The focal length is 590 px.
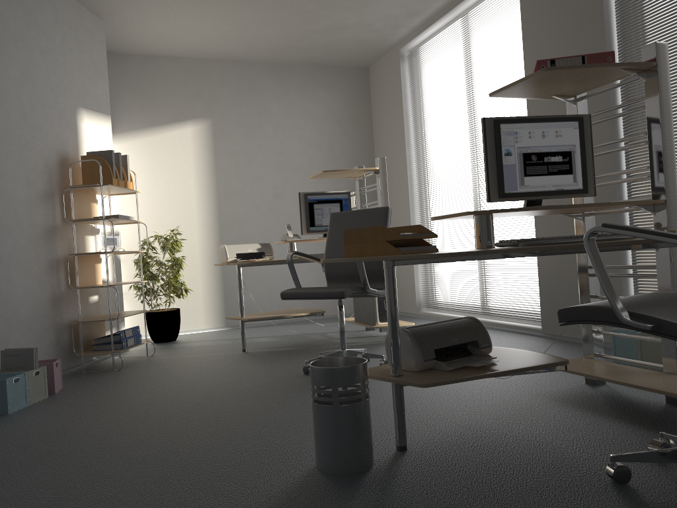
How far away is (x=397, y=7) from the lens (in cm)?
544

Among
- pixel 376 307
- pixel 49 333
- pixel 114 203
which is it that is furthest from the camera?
pixel 114 203

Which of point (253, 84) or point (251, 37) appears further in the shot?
point (253, 84)

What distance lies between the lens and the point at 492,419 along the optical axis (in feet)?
8.22

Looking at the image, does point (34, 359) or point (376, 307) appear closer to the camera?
point (34, 359)

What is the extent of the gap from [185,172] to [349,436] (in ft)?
16.1

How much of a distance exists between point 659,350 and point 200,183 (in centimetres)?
475

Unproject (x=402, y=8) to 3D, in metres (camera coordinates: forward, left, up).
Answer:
(5.47, -0.59, 2.29)

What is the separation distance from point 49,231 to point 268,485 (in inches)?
123

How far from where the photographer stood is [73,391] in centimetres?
369

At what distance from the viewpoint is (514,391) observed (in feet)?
9.64

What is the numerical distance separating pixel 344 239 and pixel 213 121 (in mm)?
4522

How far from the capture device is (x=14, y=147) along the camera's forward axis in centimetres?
394

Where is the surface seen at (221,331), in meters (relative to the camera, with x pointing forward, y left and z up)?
(6.32, 1.26, -0.83)

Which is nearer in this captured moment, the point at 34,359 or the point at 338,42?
the point at 34,359

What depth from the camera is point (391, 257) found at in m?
2.05

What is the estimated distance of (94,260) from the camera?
474 cm

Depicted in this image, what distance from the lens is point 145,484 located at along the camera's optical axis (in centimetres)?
203

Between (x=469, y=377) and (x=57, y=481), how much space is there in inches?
60.2

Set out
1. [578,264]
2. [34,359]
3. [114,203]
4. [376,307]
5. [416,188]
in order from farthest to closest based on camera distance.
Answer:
1. [416,188]
2. [114,203]
3. [376,307]
4. [34,359]
5. [578,264]

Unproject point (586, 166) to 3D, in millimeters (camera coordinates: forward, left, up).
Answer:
(2645, -1117, 395)

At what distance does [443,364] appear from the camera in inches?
87.5

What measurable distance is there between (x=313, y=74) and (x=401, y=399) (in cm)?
544
